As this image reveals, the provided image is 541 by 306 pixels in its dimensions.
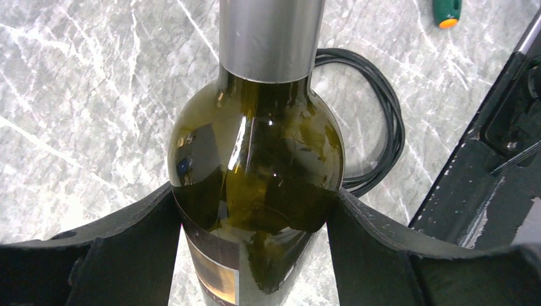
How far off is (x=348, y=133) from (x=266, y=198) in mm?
234

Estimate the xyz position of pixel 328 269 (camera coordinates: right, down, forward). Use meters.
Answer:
(0.065, 0.126, 0.301)

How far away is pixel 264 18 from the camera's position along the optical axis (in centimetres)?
6.5

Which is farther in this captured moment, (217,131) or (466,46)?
(466,46)

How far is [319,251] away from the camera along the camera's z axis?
0.983 feet

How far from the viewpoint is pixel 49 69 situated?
271 millimetres

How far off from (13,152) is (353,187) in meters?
0.34

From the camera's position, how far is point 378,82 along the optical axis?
29.9cm

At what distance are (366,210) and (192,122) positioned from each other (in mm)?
70

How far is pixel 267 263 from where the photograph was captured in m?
0.11

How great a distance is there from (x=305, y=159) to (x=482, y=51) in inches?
14.07

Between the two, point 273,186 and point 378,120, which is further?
point 378,120

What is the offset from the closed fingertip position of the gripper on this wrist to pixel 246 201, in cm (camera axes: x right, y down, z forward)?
(-0.1, -0.2, -5.9)

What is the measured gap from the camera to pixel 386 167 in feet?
0.97

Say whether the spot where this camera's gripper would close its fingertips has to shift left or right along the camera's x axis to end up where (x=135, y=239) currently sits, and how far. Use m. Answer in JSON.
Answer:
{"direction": "left", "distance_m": 0.035}

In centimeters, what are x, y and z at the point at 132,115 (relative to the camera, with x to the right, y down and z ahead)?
(-14.0, -4.0, 27.9)

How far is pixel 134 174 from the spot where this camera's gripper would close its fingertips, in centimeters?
18.4

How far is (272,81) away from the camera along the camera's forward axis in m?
0.08

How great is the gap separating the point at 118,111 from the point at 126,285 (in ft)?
0.79

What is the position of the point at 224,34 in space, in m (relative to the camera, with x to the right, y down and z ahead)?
(-0.012, -0.033, 0.074)

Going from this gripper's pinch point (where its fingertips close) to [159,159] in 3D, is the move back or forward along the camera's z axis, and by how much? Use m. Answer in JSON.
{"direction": "forward", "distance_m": 0.132}

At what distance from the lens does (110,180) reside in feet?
0.91

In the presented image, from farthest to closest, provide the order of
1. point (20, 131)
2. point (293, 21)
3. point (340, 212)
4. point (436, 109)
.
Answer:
point (436, 109) → point (20, 131) → point (340, 212) → point (293, 21)

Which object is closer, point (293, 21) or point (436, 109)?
point (293, 21)

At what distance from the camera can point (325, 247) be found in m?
0.30

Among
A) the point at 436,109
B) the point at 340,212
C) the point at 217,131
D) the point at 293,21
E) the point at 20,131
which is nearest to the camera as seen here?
the point at 293,21

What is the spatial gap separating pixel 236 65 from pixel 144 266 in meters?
0.07
